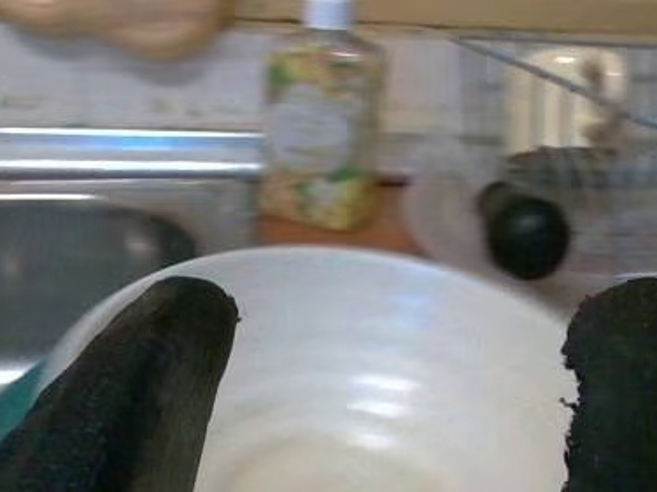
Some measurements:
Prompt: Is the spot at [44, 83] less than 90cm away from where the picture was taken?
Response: Yes

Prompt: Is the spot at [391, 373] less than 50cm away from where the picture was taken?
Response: Yes

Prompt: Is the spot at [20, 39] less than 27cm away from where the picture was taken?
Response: No

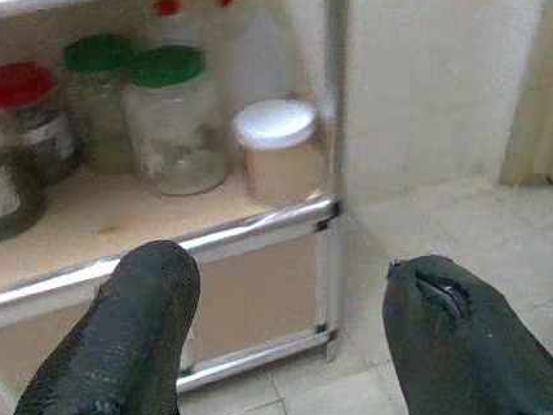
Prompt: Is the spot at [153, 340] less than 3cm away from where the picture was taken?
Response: No

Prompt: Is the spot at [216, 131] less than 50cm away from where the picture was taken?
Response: No

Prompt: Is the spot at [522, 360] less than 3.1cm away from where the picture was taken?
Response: No

